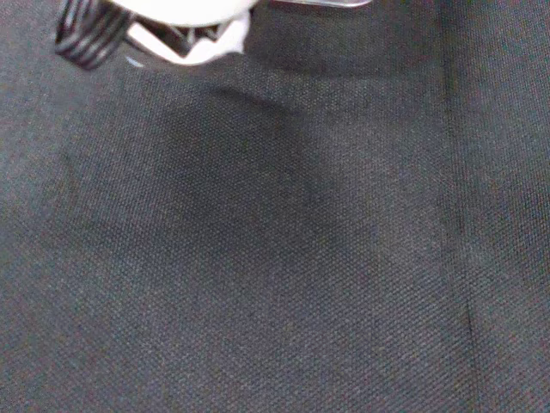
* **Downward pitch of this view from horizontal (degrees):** 63°
